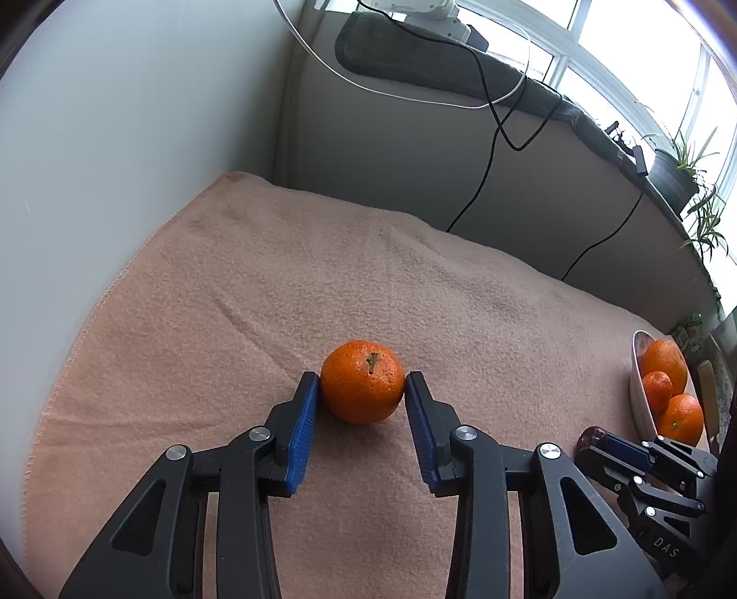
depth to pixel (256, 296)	0.146 m
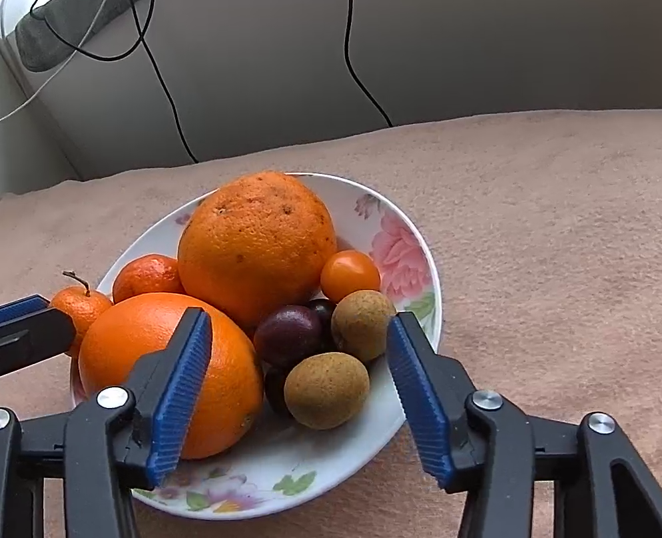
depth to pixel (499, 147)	0.238 m
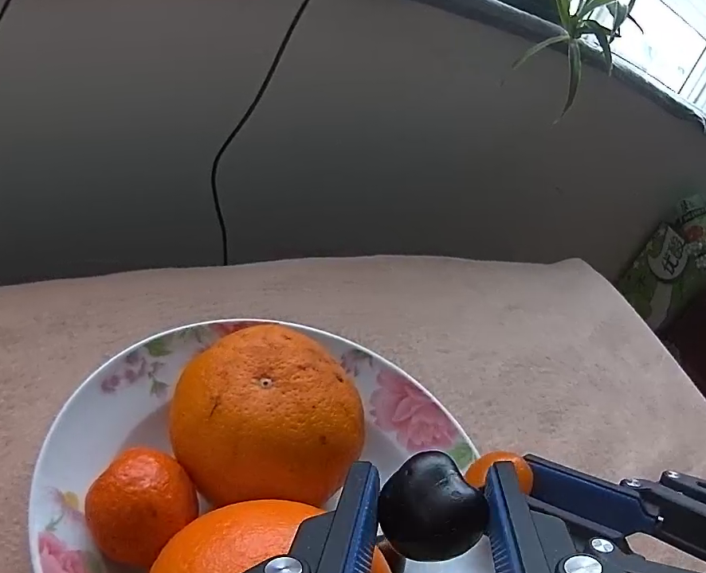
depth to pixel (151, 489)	0.130 m
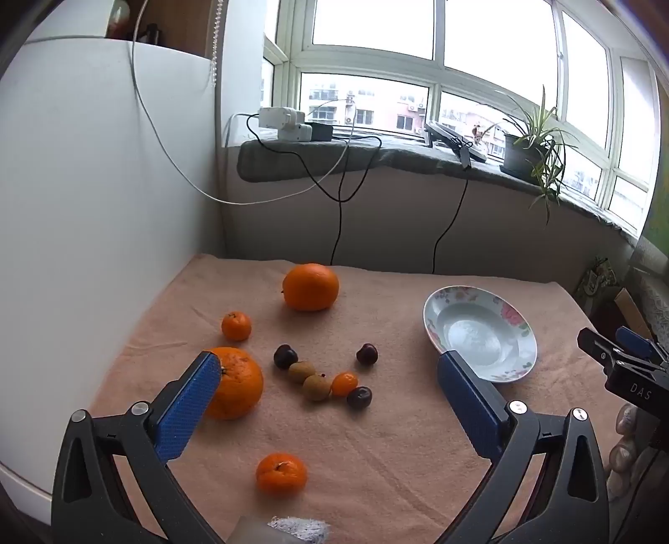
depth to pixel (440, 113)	1.008 m
